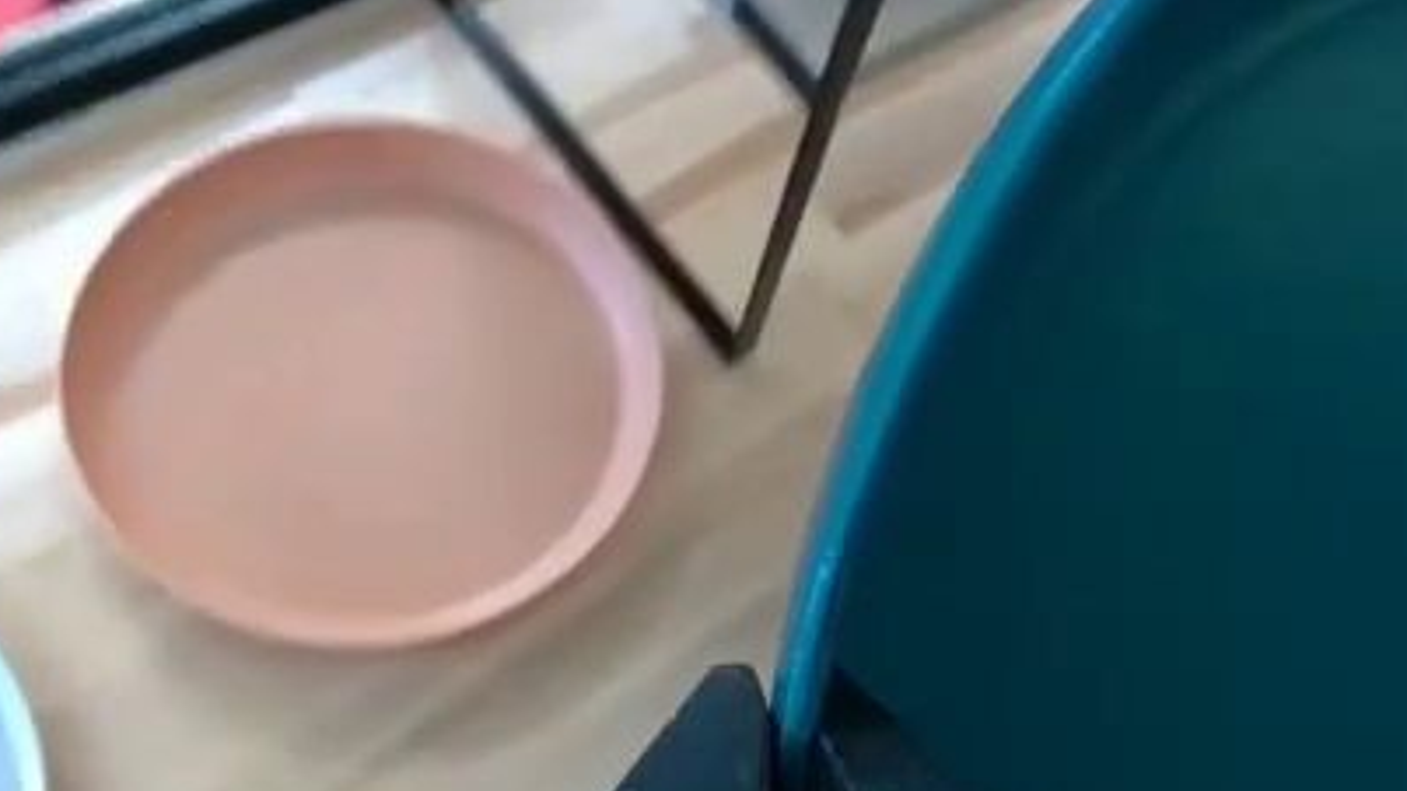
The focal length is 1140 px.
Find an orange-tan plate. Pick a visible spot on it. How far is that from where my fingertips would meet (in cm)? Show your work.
Where the fingertips would meet: at (787, 722), depth ≈ 11.0 cm
Orange-tan plate: at (362, 355), depth ≈ 38.2 cm
Ahead = object depth - fingertip depth = 38.2 - 11.0 = 27.2 cm
Right of the fingertips ≈ -11.8 cm
Down from the fingertips ≈ -7.6 cm
Total distance = sqrt(ahead^2 + right^2 + down^2) = sqrt(27.2^2 + (-11.8)^2 + (-7.6)^2) = 30.6 cm
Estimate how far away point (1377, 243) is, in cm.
12.8
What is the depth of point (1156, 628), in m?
0.132
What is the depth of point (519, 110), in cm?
42.7
